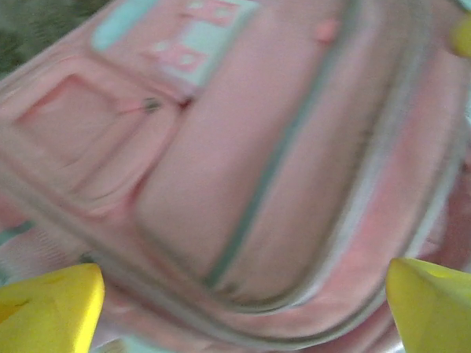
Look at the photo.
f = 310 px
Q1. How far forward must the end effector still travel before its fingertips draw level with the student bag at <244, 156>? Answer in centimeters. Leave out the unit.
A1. 12

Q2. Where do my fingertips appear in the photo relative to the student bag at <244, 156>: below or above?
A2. below

